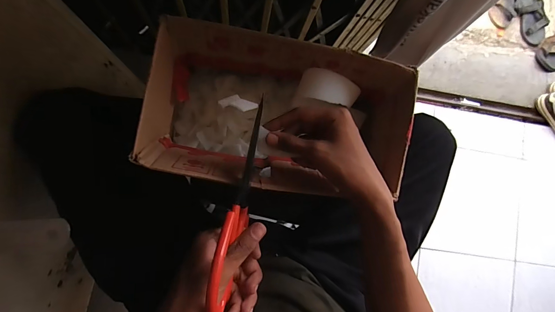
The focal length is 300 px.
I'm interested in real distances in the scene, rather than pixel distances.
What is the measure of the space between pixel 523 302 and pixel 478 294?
0.626 ft

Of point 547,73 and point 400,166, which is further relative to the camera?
point 547,73

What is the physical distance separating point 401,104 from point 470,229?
3.677ft

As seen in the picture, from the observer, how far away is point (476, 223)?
48.44 inches

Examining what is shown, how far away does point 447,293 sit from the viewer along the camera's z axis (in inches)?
43.04

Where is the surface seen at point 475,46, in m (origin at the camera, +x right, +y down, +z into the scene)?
(0.785, -0.437, 1.190)

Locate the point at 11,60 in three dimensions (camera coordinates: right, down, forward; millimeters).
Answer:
(-340, -122, 384)

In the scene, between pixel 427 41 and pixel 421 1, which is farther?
pixel 427 41

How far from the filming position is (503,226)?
1.186 meters

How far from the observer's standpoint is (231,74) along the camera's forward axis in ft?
1.516

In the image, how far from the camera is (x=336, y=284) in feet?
1.522

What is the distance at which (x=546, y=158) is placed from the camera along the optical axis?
3.881 feet

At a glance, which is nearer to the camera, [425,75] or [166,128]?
[166,128]

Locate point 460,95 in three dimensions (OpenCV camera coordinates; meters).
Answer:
(0.722, -0.241, 1.183)

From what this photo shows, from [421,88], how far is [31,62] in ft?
3.862

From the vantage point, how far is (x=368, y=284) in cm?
33.2

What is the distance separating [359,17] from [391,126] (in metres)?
0.380

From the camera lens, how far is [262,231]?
298mm

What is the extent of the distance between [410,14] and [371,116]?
0.146 m

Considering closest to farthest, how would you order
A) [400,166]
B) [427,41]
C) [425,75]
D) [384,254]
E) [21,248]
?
1. [384,254]
2. [400,166]
3. [427,41]
4. [21,248]
5. [425,75]

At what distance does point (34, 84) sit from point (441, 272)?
4.145ft

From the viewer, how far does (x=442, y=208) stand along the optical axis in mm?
1290

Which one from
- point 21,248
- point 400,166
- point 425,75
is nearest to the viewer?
point 400,166
